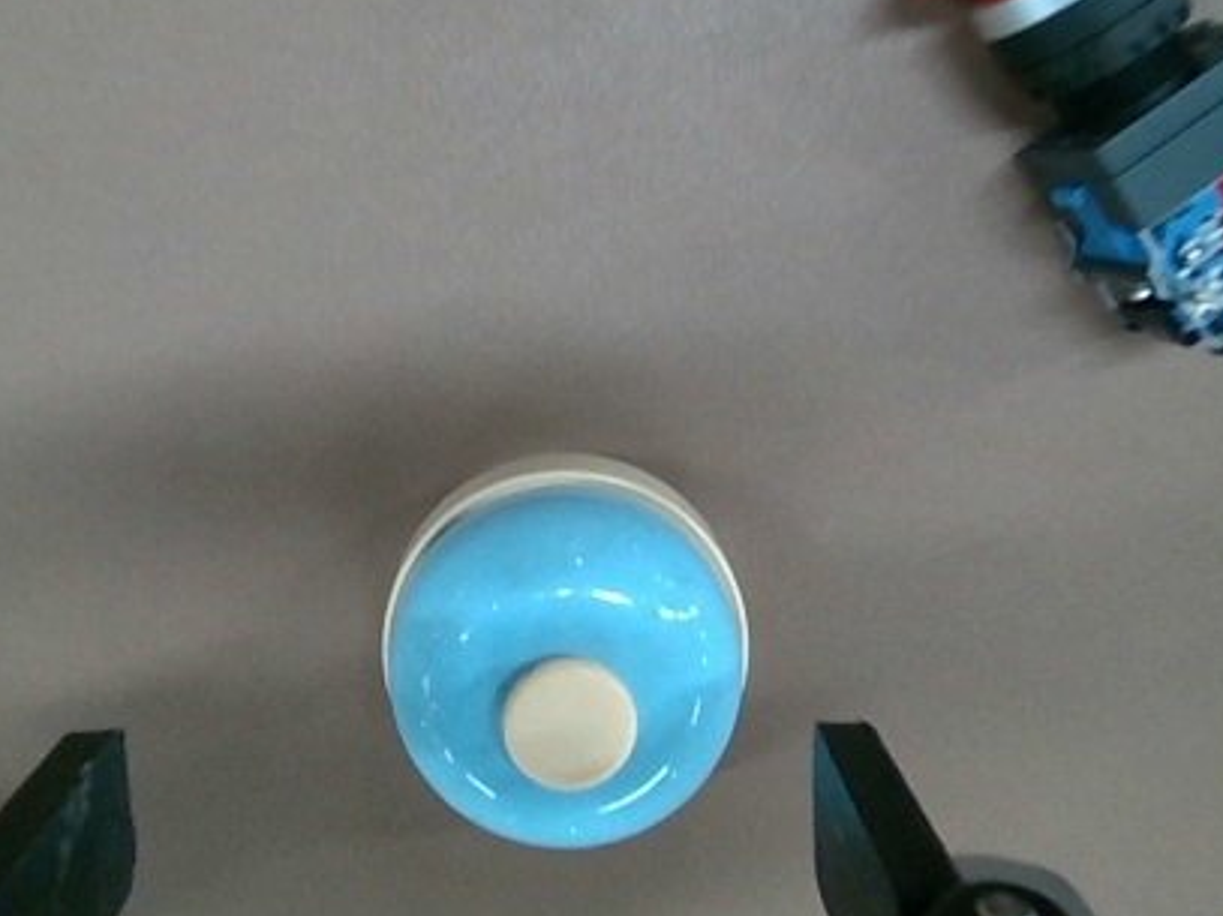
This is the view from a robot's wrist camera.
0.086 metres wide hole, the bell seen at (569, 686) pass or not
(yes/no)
yes
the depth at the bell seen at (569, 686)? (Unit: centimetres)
17.1 centimetres
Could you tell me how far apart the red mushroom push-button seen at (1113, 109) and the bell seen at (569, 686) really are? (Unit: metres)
0.122 metres
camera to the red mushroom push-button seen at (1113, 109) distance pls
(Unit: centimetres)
18.1 centimetres
